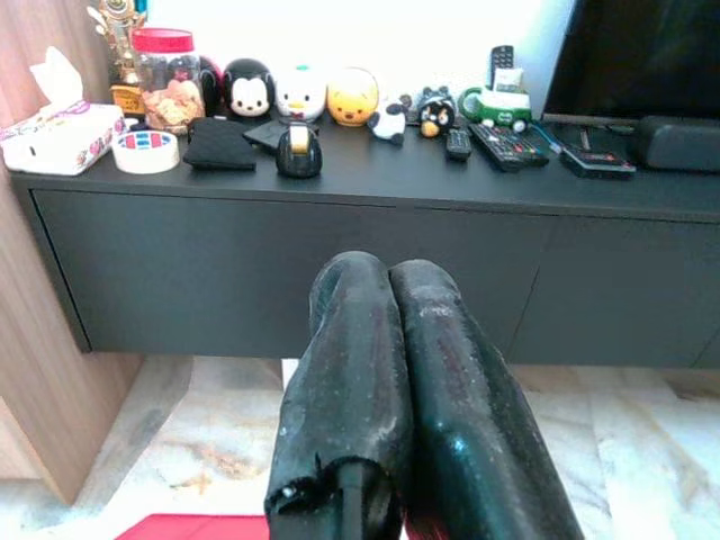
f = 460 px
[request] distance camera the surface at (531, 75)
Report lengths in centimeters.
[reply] Its depth is about 96.4 cm.
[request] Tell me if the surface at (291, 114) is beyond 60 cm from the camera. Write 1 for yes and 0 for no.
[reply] 1
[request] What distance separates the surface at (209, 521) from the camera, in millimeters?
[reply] It's 379 mm away.
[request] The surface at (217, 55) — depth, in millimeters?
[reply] It's about 920 mm away.
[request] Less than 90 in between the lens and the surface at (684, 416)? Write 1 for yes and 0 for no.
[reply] 1
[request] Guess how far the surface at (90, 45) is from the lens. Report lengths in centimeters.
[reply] Maybe 81.4 cm.
